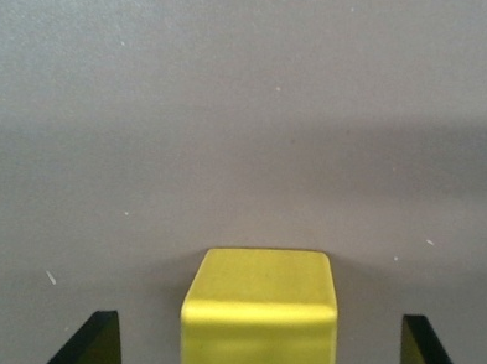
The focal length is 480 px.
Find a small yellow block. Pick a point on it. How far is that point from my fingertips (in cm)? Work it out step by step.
Where the fingertips would meet: at (265, 326), depth ≈ 16.4 cm
Small yellow block: at (259, 360), depth ≈ 15.2 cm
Ahead = object depth - fingertip depth = 15.2 - 16.4 = -1.2 cm
Right of the fingertips ≈ -0.1 cm
Down from the fingertips ≈ 0.7 cm
Distance = √(ahead² + right² + down²) = √((-1.2)² + (-0.1)² + 0.7²) = 1.4 cm
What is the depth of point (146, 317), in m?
0.20
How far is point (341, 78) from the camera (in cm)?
18.4
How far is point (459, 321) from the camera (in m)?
0.20
